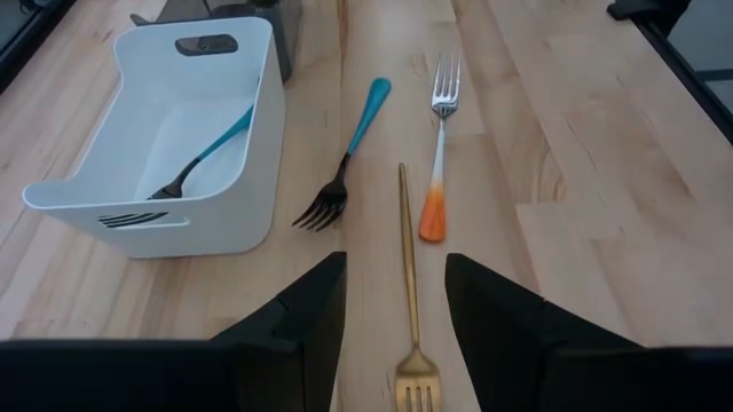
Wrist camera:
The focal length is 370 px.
[request] To close the horizontal gap between the blue-handled fork at <326, 207> and the gripper by moving only the blue-handled fork at <326, 207>, should it be shifted left or right? Answer in JSON.
[reply] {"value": "right"}
[request] Reading the picture upward from its lower edge, which comes last, the blue-handled fork at <326, 207> or the handle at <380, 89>? Answer in JSON.
[reply] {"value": "the handle"}
[request] In the OpenGL convention, where the camera looks down the negative z axis, which object has a z value nearer to zero, the gold fork at <418, 375> or the handle? Answer in JSON.
[reply] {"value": "the gold fork"}
[request] Would an on-camera flash light the gold fork at <418, 375> less strongly than the handle? Answer in JSON.
[reply] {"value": "no"}
